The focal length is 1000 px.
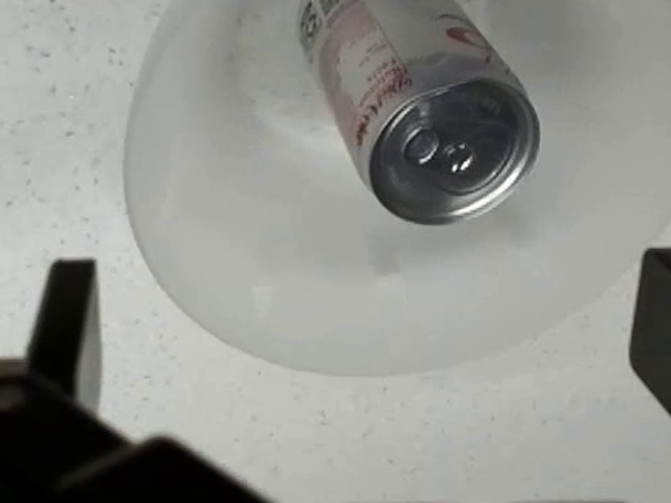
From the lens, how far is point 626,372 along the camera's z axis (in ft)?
1.87

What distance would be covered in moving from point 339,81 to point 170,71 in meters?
0.06

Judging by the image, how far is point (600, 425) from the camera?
23.44 inches

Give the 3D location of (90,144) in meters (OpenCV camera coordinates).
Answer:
(-0.102, -0.045, 0.405)

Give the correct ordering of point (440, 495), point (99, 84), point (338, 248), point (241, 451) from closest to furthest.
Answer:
point (99, 84), point (338, 248), point (241, 451), point (440, 495)

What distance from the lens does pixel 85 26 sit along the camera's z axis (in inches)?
14.61

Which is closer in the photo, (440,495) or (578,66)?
(578,66)

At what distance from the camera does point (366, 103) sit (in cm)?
31.1

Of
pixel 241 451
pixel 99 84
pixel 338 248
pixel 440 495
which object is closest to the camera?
pixel 99 84

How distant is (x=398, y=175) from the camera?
1.034 ft

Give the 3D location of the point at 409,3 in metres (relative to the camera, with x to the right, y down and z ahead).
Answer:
(0.024, -0.082, 0.334)

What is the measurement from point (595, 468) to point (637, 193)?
0.28m

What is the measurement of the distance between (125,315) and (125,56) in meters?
0.14

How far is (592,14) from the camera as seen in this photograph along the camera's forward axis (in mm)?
363

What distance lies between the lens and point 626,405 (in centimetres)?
58.7

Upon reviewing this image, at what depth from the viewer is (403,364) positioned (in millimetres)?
400

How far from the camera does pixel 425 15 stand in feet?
1.07

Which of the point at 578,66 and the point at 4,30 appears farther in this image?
the point at 578,66

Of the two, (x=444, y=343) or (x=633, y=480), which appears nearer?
(x=444, y=343)

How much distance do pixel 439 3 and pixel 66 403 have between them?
10.15 inches

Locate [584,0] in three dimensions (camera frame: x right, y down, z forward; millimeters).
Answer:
(85, -87, 357)

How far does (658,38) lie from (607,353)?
246 mm

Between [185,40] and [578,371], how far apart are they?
13.32 inches
